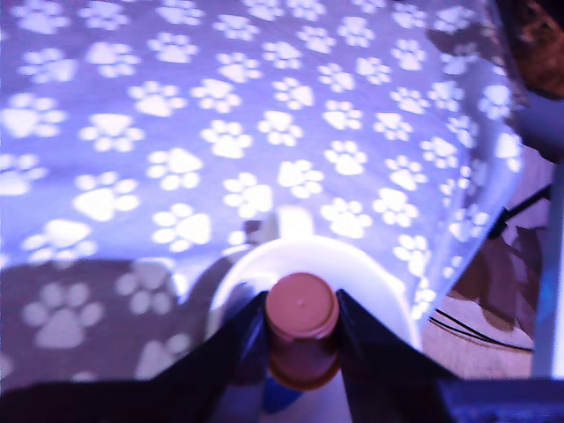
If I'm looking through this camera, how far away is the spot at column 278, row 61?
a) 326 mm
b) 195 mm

a) 326 mm

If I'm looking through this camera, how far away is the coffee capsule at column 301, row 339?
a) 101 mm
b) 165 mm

a) 101 mm

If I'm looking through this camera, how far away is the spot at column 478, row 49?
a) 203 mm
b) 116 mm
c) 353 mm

c) 353 mm

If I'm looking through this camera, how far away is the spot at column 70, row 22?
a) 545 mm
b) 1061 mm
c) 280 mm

c) 280 mm

